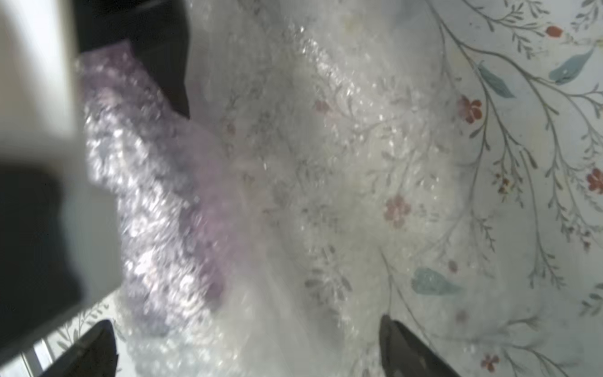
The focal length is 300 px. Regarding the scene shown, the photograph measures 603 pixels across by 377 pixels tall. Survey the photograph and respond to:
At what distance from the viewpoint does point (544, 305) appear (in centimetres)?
23.2

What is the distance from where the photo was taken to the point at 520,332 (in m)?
0.231

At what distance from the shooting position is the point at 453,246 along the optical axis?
0.725 ft

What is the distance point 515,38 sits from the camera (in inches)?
8.48

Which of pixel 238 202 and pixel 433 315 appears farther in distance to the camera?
pixel 433 315

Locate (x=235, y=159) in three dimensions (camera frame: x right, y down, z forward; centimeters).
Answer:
(-4.5, -1.8, 19.7)

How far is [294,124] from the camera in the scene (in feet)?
0.657

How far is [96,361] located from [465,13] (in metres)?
0.256

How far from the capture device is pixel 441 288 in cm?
22.2

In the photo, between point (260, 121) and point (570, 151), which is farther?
point (570, 151)

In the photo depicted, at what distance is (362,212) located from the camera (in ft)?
0.693

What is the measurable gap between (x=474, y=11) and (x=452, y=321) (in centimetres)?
18.9

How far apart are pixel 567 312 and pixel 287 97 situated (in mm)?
223

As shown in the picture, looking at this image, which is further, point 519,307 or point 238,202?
point 519,307

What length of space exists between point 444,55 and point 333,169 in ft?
0.327

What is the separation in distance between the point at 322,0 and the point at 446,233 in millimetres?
164

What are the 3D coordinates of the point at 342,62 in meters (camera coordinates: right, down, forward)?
(0.025, -0.078, 0.201)

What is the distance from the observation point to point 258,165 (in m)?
0.199

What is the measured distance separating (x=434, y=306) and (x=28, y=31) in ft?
0.797

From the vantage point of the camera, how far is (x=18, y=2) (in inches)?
2.18

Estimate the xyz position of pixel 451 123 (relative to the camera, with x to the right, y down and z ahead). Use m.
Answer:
(0.095, -0.041, 0.214)
